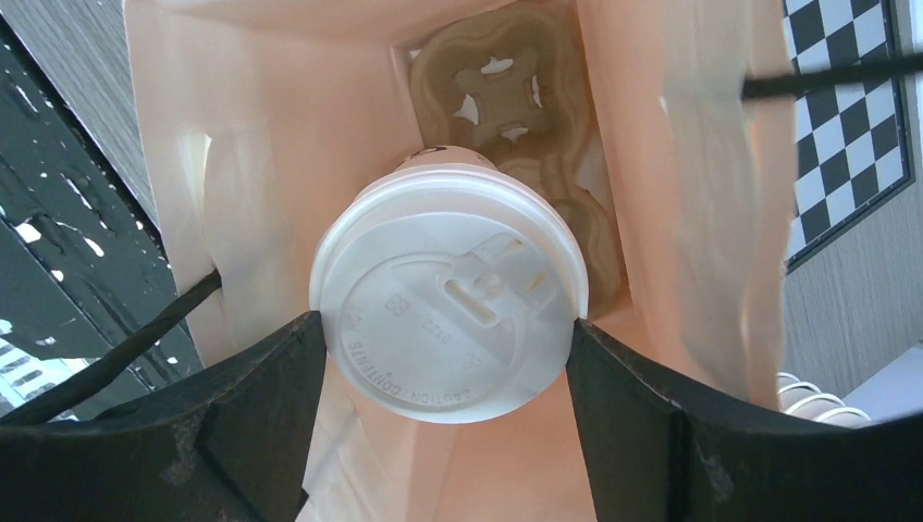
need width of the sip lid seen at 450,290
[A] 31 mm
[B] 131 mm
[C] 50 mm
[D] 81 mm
[D]
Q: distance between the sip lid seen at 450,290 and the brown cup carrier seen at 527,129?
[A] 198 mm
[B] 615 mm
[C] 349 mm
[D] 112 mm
[A]
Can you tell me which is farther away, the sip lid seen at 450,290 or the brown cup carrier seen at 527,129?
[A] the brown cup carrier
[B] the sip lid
[A]
